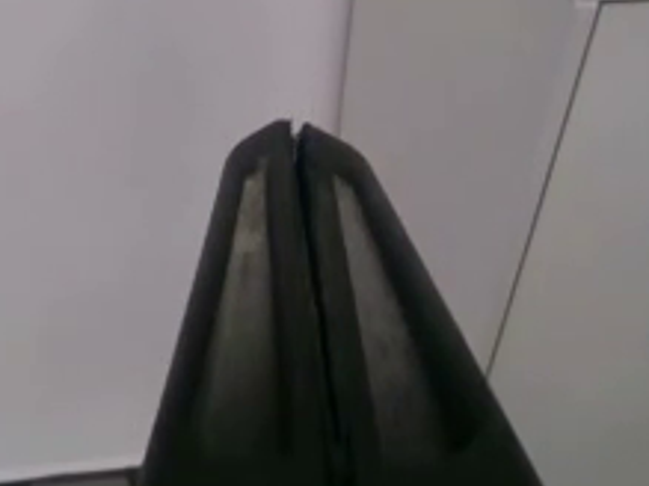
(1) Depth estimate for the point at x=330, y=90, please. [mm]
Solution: 794
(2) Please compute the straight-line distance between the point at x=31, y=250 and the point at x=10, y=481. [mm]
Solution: 365
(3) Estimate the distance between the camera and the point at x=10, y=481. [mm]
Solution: 1077
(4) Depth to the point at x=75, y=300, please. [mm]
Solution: 903
